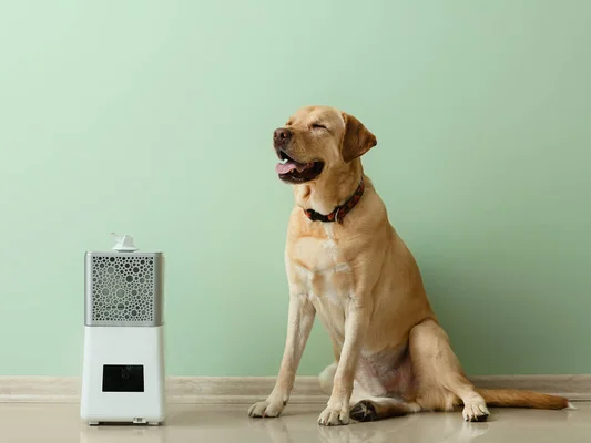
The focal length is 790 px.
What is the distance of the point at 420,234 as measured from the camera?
297 cm

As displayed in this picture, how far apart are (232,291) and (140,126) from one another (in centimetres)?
70

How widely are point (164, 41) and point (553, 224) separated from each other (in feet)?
5.26

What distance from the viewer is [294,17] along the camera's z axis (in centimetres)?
294

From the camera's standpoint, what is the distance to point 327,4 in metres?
2.95

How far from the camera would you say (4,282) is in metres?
2.88

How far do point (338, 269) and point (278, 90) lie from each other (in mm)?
809

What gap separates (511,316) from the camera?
2.96 metres

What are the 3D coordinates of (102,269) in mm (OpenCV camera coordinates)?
(-600, 150, 2452)

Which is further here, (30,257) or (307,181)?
(30,257)

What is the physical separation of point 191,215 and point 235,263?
0.24m

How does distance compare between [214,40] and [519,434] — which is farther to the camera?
[214,40]

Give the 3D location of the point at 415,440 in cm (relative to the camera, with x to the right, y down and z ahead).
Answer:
(33, 60, 215)

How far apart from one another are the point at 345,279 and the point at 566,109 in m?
1.15

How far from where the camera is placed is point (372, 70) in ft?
9.68

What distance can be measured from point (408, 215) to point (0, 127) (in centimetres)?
155

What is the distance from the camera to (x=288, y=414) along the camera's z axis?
102 inches

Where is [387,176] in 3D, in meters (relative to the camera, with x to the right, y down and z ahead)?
(0.34, -0.17, 2.96)

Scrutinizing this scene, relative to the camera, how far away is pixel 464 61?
2.96m

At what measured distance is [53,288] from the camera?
289 cm
